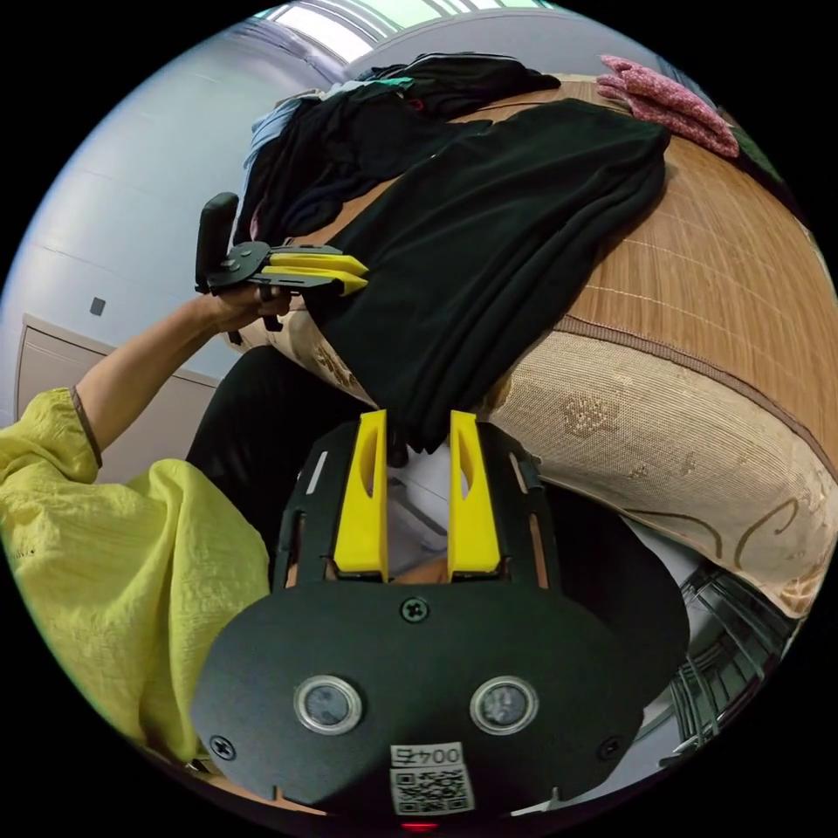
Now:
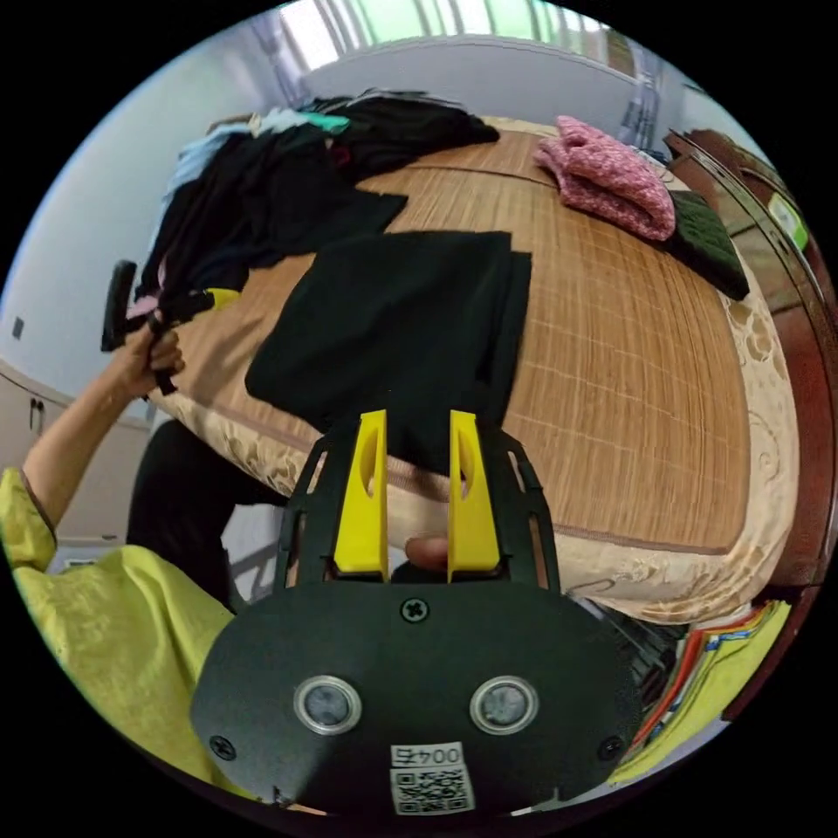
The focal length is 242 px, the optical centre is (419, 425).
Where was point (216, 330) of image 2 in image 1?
hidden
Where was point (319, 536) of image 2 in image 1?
on the gripper
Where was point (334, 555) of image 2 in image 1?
on the gripper
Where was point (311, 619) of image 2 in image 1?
on the gripper
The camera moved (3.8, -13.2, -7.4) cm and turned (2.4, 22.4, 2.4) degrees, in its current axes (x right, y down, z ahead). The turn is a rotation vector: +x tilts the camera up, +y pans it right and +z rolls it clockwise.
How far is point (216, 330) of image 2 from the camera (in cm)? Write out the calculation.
Same point in image 1: hidden, so can't triangulate
Depth ≈ 36.4 cm
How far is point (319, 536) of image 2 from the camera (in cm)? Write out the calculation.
Same point in image 1: it moves with the camera, so can't triangulate
Depth ≈ 6.5 cm
